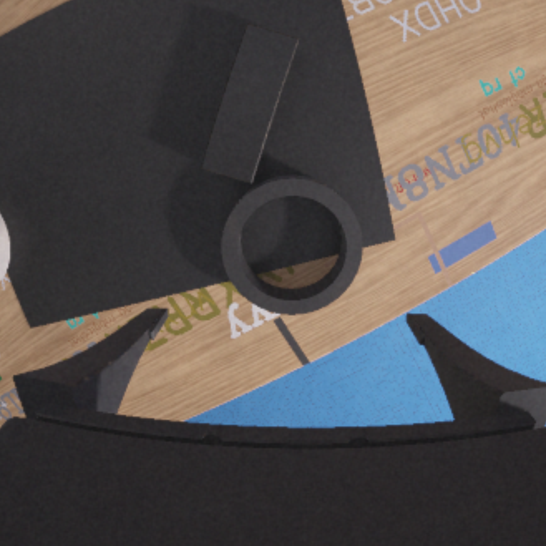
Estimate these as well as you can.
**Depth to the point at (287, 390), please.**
Roughly 134.7 cm.

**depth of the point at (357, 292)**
Approximately 32.1 cm.

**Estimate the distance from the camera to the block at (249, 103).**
It's about 25.0 cm away.

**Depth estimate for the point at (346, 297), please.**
Looks like 32.3 cm.

